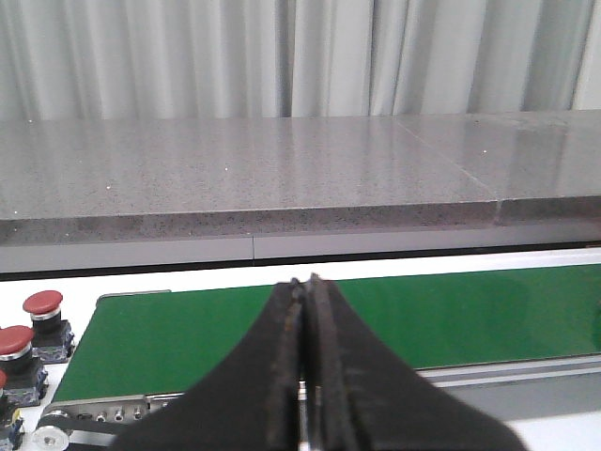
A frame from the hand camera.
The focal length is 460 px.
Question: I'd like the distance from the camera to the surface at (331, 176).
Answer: 796 millimetres

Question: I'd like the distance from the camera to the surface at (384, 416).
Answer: 62 millimetres

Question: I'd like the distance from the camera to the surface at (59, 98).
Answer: 1208 millimetres

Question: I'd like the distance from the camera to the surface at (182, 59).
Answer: 1201 millimetres

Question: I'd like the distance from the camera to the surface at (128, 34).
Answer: 1184 millimetres

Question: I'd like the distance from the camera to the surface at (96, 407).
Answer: 370 millimetres

